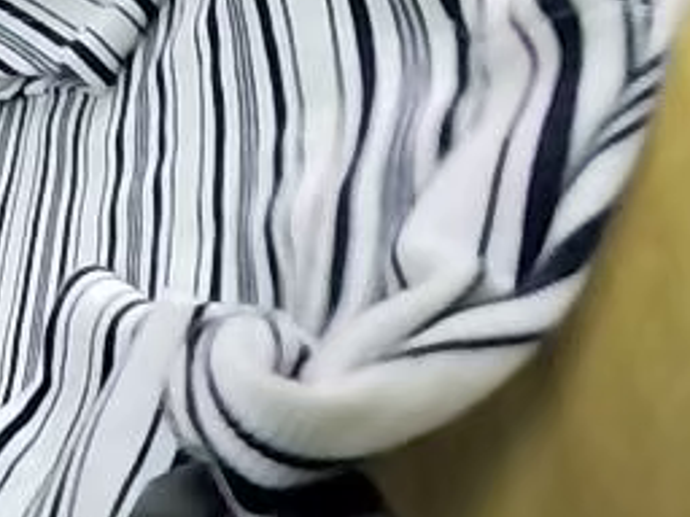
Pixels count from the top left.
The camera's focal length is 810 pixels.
depth at the spot at pixel (268, 119): 15cm
depth at the spot at pixel (249, 130): 15cm
depth at the spot at pixel (287, 300): 12cm
depth at the spot at pixel (324, 254): 12cm
depth at the spot at pixel (575, 135): 10cm
depth at the spot at pixel (510, 114): 11cm
